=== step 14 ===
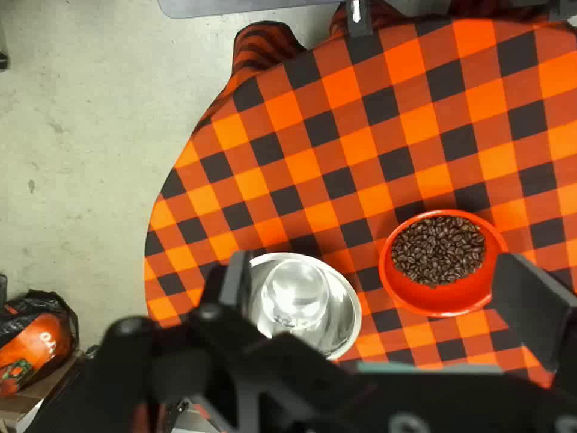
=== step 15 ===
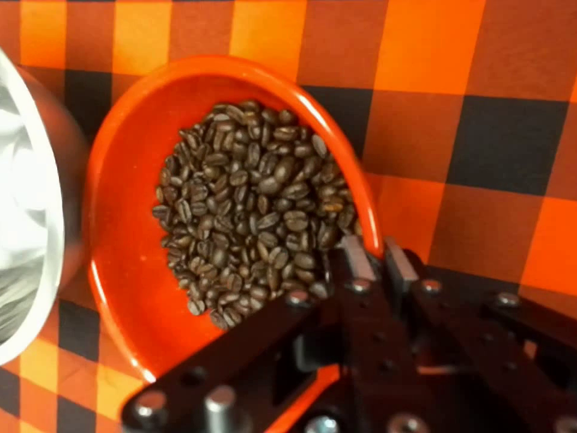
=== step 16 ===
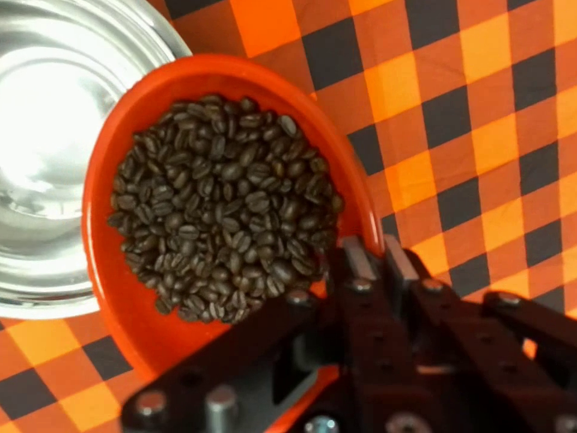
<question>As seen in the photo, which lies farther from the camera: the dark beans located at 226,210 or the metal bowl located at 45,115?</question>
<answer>the metal bowl</answer>
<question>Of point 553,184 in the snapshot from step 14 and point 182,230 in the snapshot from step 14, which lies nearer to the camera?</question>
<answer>point 553,184 in the snapshot from step 14</answer>
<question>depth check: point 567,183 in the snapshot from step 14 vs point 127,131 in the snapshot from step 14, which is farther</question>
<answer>point 127,131 in the snapshot from step 14</answer>
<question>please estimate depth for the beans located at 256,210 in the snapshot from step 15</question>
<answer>approx. 8.4 in</answer>
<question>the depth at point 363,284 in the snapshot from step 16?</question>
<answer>approx. 5.1 in</answer>
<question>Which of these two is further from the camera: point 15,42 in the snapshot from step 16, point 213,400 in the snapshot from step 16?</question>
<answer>point 15,42 in the snapshot from step 16</answer>
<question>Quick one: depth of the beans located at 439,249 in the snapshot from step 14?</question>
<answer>approx. 24.8 in</answer>
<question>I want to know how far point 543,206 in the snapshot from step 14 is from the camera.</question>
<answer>approx. 23.3 in</answer>
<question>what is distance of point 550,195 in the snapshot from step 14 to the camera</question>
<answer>approx. 23.0 in</answer>
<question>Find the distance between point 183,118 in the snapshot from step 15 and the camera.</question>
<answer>approx. 8.7 in</answer>
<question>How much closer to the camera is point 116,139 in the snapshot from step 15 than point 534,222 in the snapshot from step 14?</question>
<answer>15.7 in</answer>
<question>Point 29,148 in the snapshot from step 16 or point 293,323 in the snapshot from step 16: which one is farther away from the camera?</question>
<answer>point 29,148 in the snapshot from step 16</answer>
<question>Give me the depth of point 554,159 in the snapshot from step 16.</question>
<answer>approx. 16.0 in</answer>
